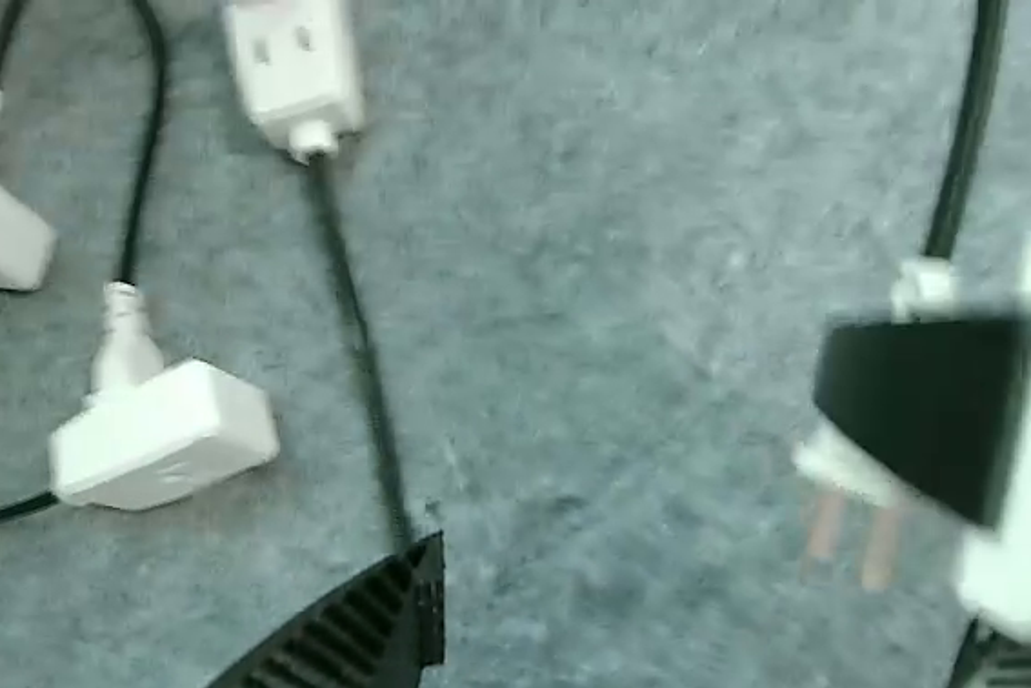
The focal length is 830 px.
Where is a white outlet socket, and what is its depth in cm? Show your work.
Pixel: (293, 62)
Edge pixels: (237, 87), (359, 65)
Size in pixels = sqrt((359 - 237)^2 + (87 - 65)^2) = 124 px
Actual size ≈ 3.0 cm
Distance from the camera = focal length * actual size / size in pixels = 830 * 3.0 / 124 = 20.1 cm
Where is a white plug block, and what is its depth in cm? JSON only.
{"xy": [166, 432], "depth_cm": 18.4}
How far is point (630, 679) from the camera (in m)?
0.187
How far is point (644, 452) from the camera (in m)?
0.190
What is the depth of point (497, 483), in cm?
19.4
